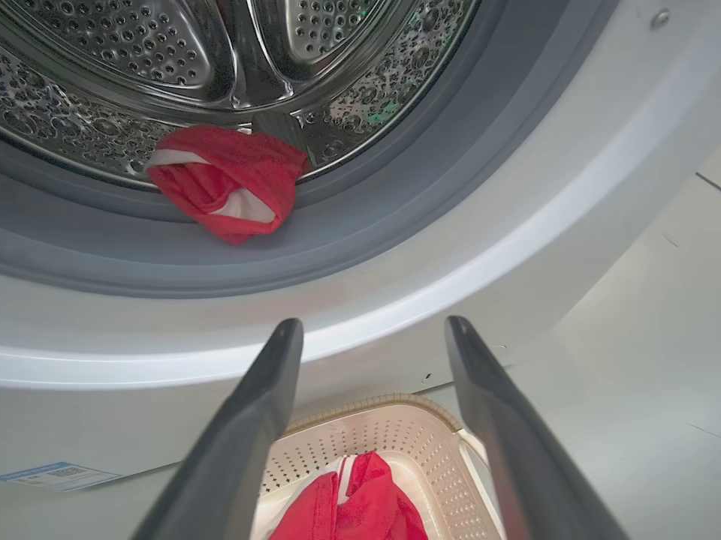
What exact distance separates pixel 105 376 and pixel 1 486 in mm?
278

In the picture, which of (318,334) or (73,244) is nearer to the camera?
(73,244)

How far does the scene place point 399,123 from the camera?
8.05 inches

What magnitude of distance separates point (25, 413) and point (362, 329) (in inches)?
8.34

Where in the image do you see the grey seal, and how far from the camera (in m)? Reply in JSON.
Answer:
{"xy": [113, 256], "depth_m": 0.169}

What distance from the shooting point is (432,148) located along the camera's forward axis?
0.191 metres

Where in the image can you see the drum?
(113, 68)

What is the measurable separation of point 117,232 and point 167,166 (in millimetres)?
41

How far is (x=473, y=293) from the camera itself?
0.258 metres

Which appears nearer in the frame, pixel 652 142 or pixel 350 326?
pixel 652 142

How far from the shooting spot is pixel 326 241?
0.196 meters

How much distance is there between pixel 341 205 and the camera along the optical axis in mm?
204

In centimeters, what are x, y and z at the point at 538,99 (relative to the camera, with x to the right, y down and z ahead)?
(7.5, -7.2, 15.3)

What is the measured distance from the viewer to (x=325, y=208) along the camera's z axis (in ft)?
0.673

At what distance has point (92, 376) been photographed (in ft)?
0.672

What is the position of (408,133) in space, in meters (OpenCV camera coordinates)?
(0.026, -0.074, 0.200)

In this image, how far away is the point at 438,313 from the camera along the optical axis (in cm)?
26.3

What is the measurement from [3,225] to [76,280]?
3.4 centimetres
